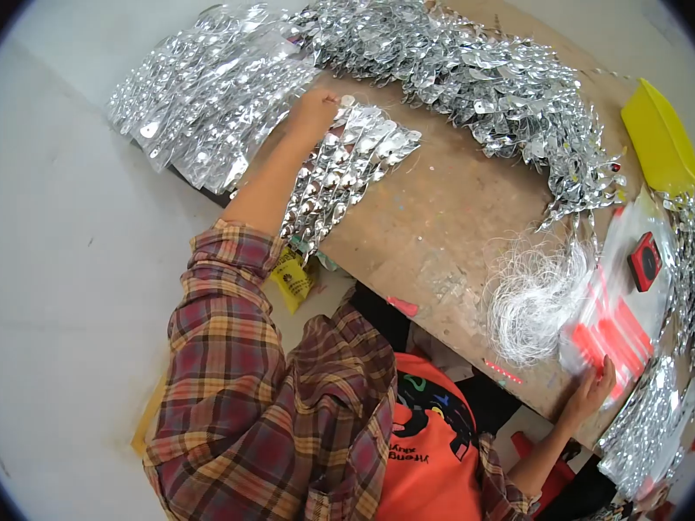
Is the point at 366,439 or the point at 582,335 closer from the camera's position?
the point at 366,439

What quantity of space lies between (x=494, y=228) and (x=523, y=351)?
0.681 ft

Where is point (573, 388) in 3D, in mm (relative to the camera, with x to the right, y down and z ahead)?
(411, 231, 308)

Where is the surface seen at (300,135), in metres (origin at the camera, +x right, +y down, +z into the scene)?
(-0.058, -0.157, 0.305)

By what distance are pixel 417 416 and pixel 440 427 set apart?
34 millimetres

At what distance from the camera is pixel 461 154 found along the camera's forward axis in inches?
16.81

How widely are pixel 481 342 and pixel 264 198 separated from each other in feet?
1.205

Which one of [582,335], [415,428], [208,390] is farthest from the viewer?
[582,335]

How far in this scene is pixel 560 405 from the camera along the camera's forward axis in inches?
12.11

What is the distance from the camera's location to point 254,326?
0.220m

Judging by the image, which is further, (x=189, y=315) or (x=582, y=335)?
(x=582, y=335)

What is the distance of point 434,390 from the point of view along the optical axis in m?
0.370

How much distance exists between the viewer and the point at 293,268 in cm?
101.3

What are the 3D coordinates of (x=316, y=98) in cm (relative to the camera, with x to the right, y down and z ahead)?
(-4.5, -23.9, 34.0)

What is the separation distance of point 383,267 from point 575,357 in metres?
0.388

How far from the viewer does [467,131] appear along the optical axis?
1.402 ft

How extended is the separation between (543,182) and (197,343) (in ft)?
1.895

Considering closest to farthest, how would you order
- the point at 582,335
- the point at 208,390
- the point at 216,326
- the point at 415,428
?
the point at 208,390
the point at 216,326
the point at 415,428
the point at 582,335

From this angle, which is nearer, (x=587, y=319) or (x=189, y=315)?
(x=189, y=315)

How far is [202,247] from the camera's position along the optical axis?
251 mm

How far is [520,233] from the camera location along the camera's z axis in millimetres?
382

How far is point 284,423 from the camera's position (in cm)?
15.6

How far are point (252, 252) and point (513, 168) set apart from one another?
45.6 centimetres
